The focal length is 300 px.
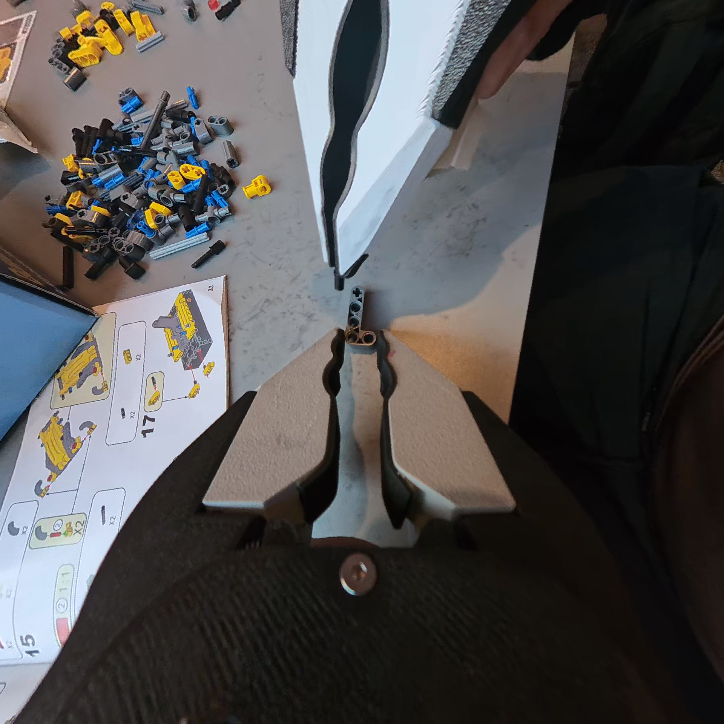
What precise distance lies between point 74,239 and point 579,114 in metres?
0.854

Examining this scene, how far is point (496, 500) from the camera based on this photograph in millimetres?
65

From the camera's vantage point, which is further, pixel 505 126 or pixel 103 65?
pixel 103 65

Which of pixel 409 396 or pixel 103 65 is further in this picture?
pixel 103 65

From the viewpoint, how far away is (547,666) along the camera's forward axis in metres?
0.041

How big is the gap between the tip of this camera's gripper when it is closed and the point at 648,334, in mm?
216

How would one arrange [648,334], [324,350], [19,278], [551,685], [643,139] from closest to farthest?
[551,685], [324,350], [19,278], [648,334], [643,139]

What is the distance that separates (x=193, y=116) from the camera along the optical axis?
211mm

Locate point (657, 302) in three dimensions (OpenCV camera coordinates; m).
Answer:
(0.212, -0.043, 0.218)

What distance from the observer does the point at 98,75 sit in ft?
0.825

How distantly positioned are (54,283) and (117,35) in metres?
0.235

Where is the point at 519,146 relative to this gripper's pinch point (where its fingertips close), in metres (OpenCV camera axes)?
(0.087, -0.104, 0.015)

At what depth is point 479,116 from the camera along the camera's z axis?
115mm

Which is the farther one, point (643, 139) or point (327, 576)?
point (643, 139)

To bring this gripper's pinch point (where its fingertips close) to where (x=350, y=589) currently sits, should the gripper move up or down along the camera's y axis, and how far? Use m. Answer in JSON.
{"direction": "down", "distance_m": 0.053}

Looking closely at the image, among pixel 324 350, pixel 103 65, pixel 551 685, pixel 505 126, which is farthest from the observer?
pixel 103 65

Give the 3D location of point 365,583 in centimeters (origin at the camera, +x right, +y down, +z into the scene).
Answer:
(0.1, 3.8, 5.2)

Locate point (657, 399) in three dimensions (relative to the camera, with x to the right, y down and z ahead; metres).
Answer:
(0.210, 0.027, 0.215)

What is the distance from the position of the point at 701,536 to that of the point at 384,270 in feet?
0.744

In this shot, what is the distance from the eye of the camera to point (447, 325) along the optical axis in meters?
0.151

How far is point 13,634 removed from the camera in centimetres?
13.9

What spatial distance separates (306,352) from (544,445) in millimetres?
228

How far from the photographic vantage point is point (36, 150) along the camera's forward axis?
226 mm

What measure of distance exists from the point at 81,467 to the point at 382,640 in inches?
7.54

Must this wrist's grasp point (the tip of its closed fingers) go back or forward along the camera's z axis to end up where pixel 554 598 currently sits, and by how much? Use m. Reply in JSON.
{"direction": "back", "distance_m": 0.104}

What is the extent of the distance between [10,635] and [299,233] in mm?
241

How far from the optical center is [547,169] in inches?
6.33
